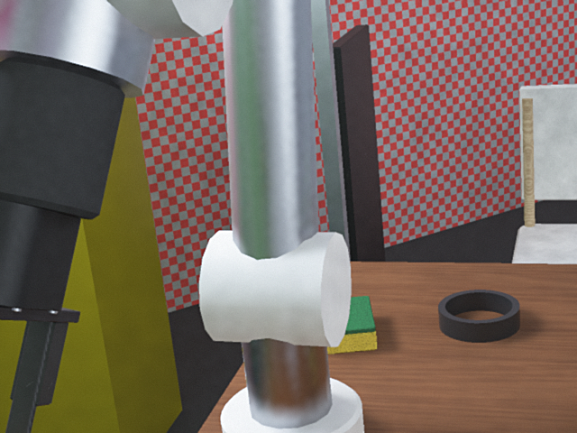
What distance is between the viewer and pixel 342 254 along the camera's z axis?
0.865 m

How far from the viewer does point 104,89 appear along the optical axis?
0.441m

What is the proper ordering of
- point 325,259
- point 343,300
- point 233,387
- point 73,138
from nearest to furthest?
1. point 73,138
2. point 325,259
3. point 343,300
4. point 233,387

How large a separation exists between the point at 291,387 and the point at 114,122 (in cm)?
45.7

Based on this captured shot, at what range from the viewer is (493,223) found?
13.274ft

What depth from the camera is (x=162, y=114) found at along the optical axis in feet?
10.834

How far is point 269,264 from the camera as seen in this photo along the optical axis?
2.696 feet

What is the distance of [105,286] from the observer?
2.346 meters

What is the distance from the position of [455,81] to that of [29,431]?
139.79 inches

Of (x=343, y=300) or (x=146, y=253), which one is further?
(x=146, y=253)

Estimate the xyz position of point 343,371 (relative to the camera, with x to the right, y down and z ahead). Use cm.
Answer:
(6.0, 16.6, 103.4)

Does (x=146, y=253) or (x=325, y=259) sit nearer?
(x=325, y=259)

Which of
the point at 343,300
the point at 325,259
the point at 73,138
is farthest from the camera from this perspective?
the point at 343,300

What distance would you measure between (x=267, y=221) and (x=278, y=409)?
175 millimetres

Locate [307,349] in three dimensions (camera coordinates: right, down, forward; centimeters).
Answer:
(1.7, 11.7, 85.0)

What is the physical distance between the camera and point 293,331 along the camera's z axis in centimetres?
82.2

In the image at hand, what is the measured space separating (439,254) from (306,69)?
3.021m

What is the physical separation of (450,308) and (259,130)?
0.424 meters

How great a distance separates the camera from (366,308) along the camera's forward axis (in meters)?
1.113

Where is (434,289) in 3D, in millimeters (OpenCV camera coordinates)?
(184, 92, 1216)

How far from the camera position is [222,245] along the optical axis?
0.848 meters

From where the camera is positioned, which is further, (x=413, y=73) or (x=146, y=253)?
(x=413, y=73)

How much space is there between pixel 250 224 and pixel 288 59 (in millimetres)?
143
